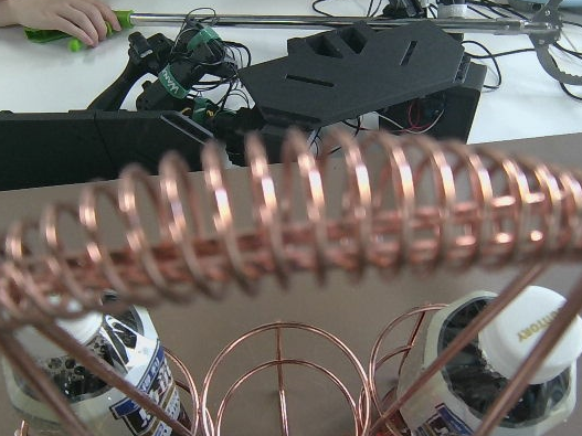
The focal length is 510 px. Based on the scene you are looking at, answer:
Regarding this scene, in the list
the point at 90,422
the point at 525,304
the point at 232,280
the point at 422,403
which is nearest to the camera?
the point at 232,280

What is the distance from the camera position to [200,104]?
0.647m

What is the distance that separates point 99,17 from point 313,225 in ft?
2.689

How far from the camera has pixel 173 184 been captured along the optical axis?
0.209 ft

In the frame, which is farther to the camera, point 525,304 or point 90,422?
point 90,422

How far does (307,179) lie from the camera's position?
6.2 centimetres

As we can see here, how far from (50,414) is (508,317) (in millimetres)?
169

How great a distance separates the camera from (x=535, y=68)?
0.764m

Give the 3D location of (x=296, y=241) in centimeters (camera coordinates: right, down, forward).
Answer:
(0.1, 0.3, 6.4)

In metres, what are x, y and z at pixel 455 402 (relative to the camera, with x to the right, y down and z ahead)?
(0.063, 0.070, 0.193)

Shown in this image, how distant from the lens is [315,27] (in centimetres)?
75.6

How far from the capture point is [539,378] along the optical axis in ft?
0.560

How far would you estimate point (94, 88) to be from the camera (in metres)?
0.728

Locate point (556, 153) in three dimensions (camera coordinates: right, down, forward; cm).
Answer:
(26.2, -6.3, 51.1)

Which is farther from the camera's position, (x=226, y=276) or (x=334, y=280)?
(x=334, y=280)

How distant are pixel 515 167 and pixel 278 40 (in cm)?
76.5

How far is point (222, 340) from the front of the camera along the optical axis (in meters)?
0.393

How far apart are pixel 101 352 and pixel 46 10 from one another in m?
0.722

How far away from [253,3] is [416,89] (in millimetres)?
455

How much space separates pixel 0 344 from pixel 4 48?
860mm

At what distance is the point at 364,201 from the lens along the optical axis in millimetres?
63

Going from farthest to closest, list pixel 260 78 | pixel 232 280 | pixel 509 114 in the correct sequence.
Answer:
1. pixel 509 114
2. pixel 260 78
3. pixel 232 280

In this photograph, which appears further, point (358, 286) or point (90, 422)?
point (358, 286)
